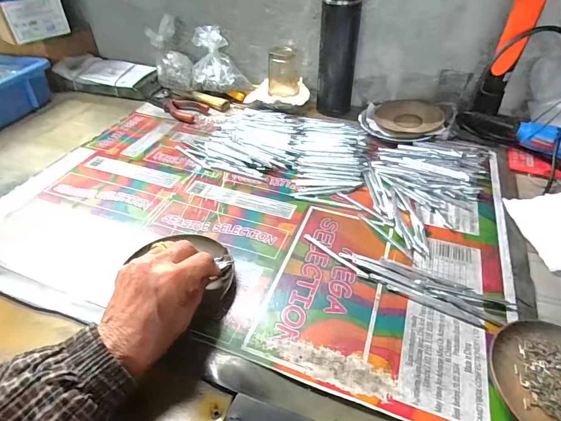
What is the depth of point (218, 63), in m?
0.662
